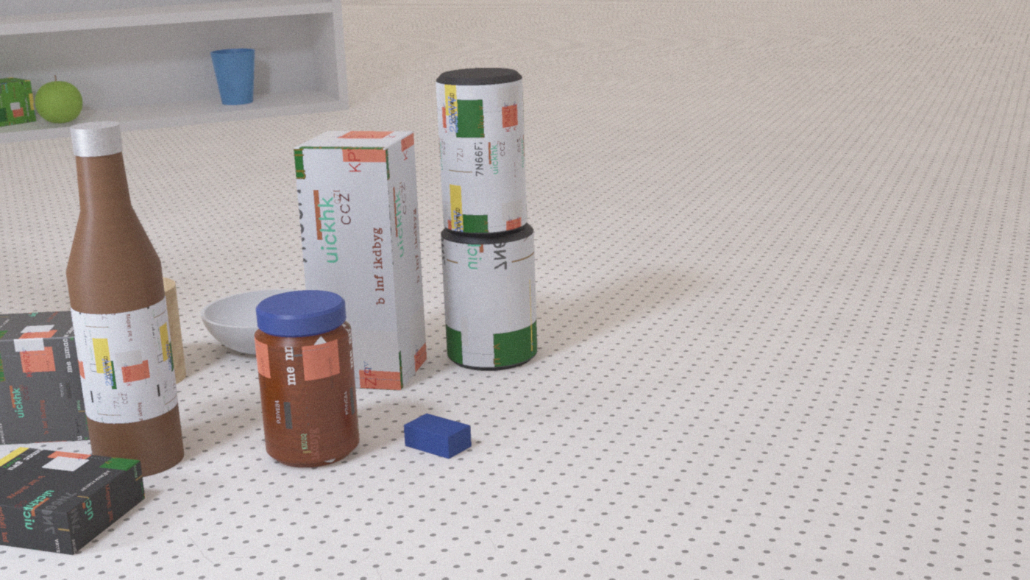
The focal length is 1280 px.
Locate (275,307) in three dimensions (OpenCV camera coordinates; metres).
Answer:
(-0.157, 0.011, 0.842)

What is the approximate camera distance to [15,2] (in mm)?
2198

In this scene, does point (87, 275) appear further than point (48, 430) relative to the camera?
No

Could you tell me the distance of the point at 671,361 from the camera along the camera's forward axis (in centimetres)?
102.6

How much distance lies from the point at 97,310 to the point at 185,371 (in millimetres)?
219

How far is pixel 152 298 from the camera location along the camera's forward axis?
0.831m

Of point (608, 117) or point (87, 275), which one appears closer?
point (87, 275)

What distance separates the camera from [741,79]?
8.146 feet

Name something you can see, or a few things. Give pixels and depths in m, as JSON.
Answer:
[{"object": "box", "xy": [63, 497], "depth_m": 0.764}, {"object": "block", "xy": [438, 436], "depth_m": 0.863}]

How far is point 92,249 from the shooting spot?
2.661ft

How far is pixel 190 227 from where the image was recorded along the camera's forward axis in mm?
1502

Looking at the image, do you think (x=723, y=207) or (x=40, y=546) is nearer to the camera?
(x=40, y=546)

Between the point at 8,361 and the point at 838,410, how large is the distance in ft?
1.923

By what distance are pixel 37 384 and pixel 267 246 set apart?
0.527 m

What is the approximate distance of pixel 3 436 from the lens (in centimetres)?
91.0

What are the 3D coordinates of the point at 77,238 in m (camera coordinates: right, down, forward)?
(-0.279, -0.033, 0.818)

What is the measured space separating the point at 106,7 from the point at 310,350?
5.361 ft

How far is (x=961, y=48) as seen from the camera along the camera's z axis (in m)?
2.810
